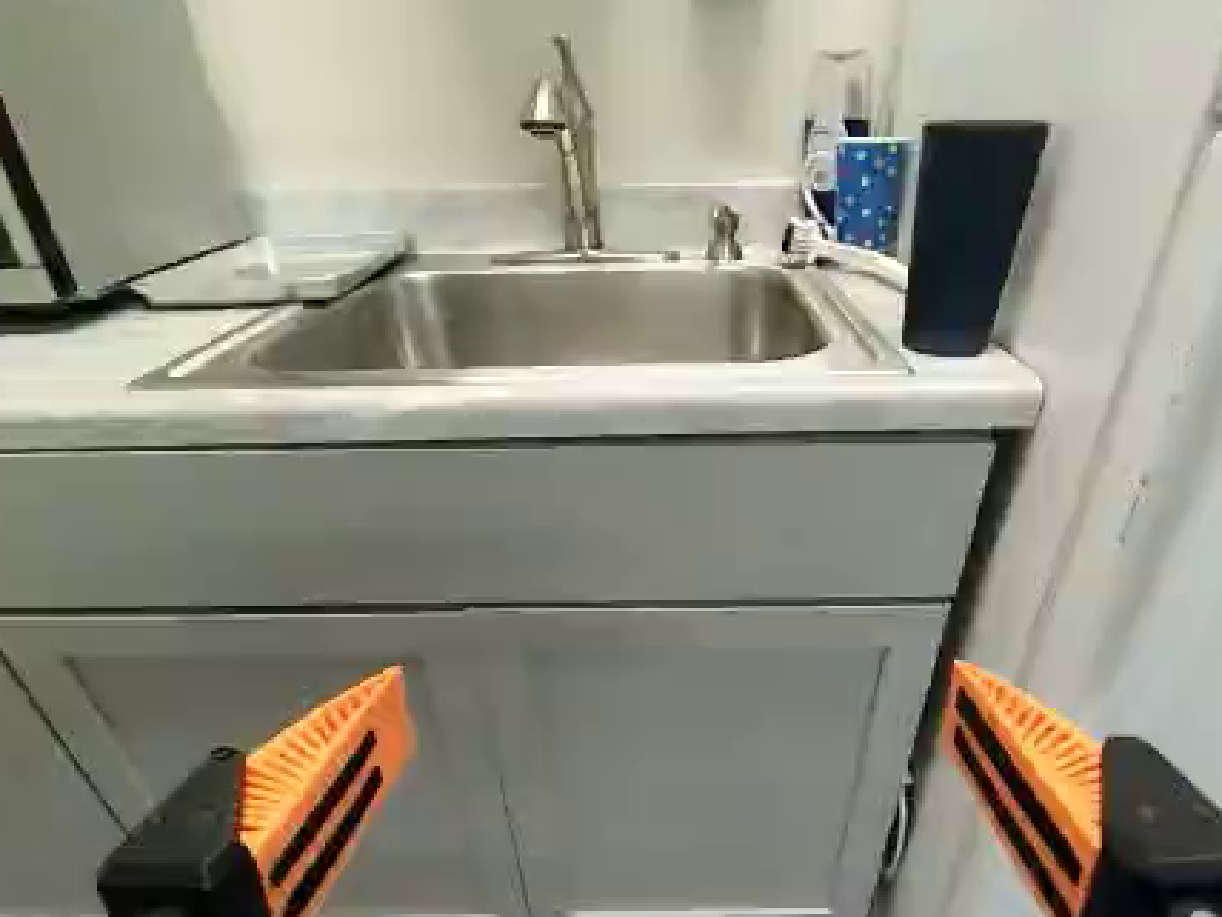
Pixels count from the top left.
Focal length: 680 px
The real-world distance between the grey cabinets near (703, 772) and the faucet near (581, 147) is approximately 29.9 inches.
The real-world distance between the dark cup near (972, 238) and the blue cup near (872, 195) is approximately 14.1 inches.
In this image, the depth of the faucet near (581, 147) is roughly 33.0 inches.
